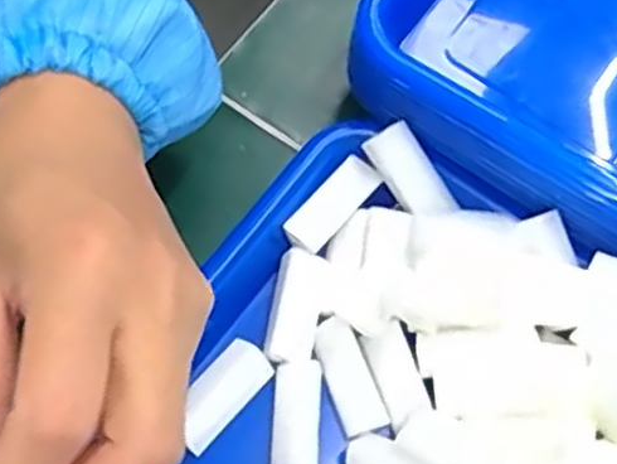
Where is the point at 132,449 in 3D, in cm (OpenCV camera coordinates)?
(-4.5, 5.5, 20.5)

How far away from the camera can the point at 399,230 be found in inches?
13.09

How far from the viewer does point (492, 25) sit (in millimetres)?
586

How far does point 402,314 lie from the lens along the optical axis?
0.325 m

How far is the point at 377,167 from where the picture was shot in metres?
0.345

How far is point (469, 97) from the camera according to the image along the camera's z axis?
316mm

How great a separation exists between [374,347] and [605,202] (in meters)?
0.103

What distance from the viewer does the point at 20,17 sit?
0.853 ft

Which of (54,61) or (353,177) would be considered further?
(353,177)

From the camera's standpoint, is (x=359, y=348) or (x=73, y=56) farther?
(x=359, y=348)

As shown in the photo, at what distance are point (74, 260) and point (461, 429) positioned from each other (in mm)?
160

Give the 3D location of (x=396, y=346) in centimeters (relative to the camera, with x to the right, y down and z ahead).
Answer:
(3.5, 4.5, 32.3)

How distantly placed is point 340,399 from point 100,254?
0.491 ft

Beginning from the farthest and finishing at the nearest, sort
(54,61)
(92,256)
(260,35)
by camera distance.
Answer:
(260,35) > (54,61) > (92,256)

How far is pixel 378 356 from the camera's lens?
0.323 meters

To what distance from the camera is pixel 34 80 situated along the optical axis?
0.249m

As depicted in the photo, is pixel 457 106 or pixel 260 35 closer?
pixel 457 106

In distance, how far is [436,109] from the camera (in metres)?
0.326

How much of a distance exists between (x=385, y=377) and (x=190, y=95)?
0.132m

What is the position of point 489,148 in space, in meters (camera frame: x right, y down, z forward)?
(0.071, -0.033, 0.324)

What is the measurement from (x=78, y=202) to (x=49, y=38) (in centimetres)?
7.4

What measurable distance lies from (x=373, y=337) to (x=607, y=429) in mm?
92

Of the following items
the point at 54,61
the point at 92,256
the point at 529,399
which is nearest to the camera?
the point at 92,256
